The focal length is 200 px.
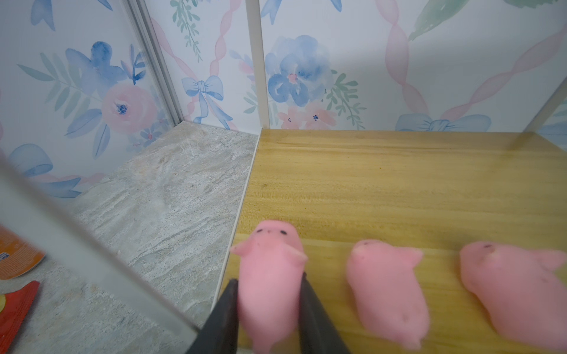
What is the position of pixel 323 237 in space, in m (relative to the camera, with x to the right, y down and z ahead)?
(0.038, 0.039, 0.136)

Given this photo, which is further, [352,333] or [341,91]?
[341,91]

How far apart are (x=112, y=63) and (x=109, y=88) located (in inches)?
2.21

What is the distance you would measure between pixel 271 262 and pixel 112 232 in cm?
38.3

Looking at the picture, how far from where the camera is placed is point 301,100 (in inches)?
18.48

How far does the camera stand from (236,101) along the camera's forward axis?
544 mm

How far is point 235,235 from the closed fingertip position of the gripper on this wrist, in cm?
5.2

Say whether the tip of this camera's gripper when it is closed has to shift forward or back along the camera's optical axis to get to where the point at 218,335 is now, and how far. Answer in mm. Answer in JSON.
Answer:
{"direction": "back", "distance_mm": 36}

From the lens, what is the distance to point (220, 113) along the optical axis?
591 mm

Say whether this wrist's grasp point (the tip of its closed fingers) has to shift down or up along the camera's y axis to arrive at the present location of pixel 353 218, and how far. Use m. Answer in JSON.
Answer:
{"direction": "up", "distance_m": 0.022}

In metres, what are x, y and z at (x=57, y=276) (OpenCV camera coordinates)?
(-0.316, 0.141, 0.296)

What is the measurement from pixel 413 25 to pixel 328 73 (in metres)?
0.147

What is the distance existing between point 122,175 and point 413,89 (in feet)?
2.063

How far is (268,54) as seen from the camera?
1.442 feet

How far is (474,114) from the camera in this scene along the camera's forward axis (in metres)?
0.355

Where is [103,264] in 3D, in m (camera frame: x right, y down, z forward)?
(-0.031, 0.016, 0.038)

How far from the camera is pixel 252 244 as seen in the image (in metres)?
0.088

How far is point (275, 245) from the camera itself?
8.6 cm

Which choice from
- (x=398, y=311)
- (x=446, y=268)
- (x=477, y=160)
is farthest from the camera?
(x=477, y=160)

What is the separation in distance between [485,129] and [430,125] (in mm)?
82

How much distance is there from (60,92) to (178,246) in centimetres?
39.5

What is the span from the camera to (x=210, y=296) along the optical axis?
0.265m

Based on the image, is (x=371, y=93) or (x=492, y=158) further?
(x=371, y=93)

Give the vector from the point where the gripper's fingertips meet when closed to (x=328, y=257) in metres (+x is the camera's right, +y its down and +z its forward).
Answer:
(0.039, -0.002, 0.031)

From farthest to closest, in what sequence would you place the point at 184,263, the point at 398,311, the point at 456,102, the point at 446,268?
the point at 456,102, the point at 184,263, the point at 446,268, the point at 398,311

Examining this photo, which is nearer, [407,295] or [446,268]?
[407,295]

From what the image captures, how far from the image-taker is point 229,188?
0.407 meters
